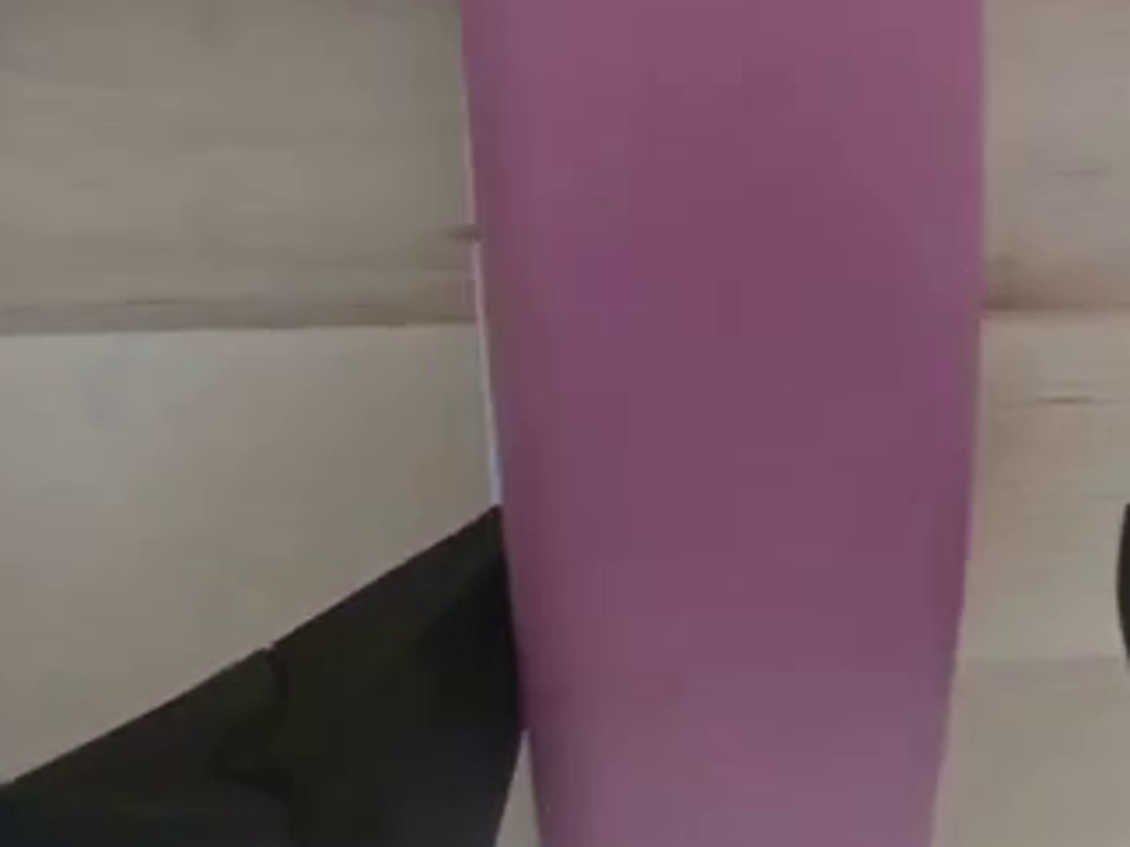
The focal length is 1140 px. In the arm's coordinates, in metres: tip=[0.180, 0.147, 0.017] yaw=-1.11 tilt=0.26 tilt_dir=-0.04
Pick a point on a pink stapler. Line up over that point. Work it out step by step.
Pink stapler: pixel (715, 351)
Spot straight below the gripper: (842, 550)
Gap right in the picture: about -0.015 m
Gap up in the picture: about 0.023 m
Picture right, in the arm's axes = (cos(yaw), sin(yaw)) = (cos(-1.11), sin(-1.11)) = (0.445, -0.896)
Picture up, in the arm's axes = (-sin(yaw), cos(yaw)) = (0.896, 0.445)
Move = gap right * picture right + gap up * picture up = -0.015 * (0.445, -0.896) + 0.023 * (0.896, 0.445) = (0.014, 0.024) m
New position = tip + move = (0.180, 0.147) + (0.014, 0.024) = (0.194, 0.171) m
Length of the move = sqrt(0.014^2 + 0.024^2) = 0.028 m
Lined up before the move (within 0.02 m)? 0.028 >= 0.02, so no
